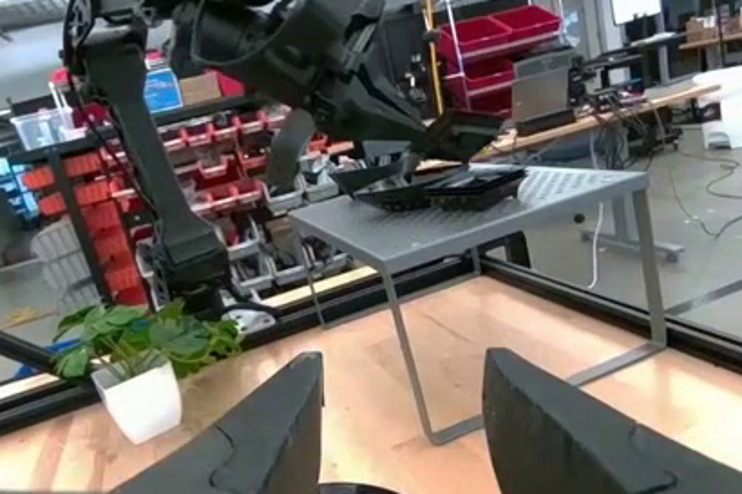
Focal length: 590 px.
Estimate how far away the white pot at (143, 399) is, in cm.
51.6
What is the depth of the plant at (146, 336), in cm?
57.1
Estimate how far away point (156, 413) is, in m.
0.55
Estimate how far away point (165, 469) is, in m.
0.06
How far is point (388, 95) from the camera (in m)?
0.45
